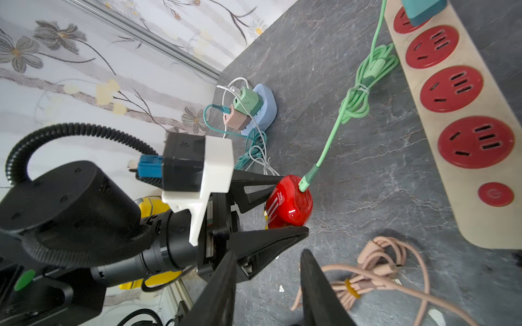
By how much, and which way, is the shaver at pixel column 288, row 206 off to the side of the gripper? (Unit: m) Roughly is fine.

Looks like 0.02 m right.

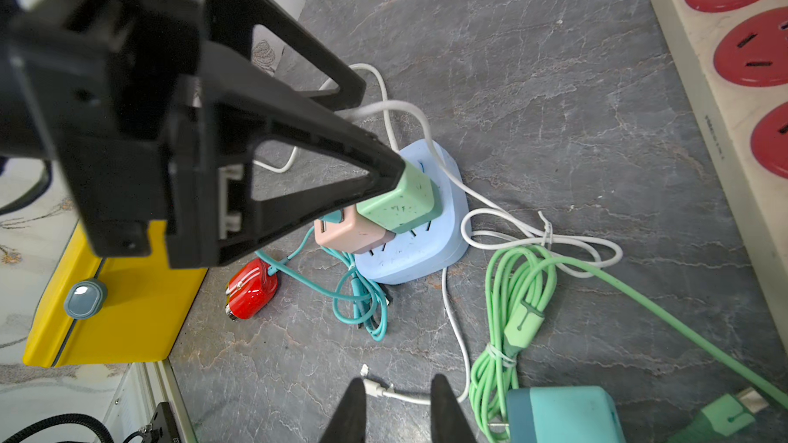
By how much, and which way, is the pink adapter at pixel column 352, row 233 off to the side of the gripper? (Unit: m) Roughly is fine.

Looks like 0.03 m left.

